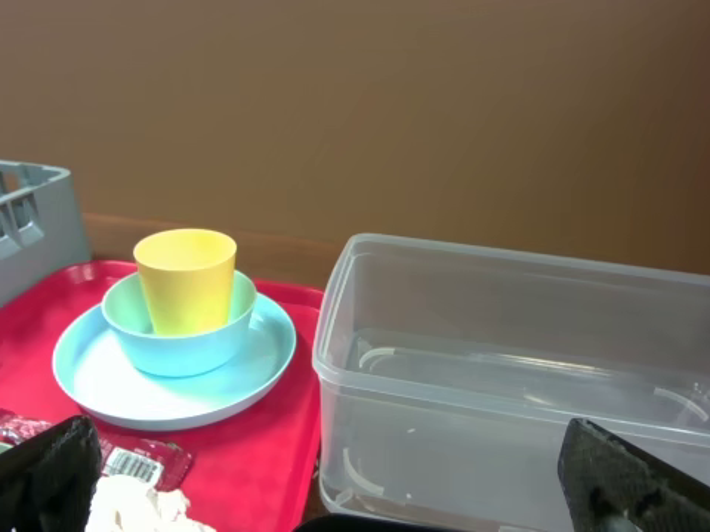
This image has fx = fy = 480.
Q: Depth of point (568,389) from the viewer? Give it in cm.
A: 39.3 centimetres
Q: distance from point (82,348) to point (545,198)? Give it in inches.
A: 20.0 inches
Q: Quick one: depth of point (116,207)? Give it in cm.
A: 64.1 centimetres
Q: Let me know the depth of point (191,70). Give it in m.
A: 0.551 metres
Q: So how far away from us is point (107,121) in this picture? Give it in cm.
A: 59.0 centimetres
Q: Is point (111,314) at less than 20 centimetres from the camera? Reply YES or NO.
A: NO
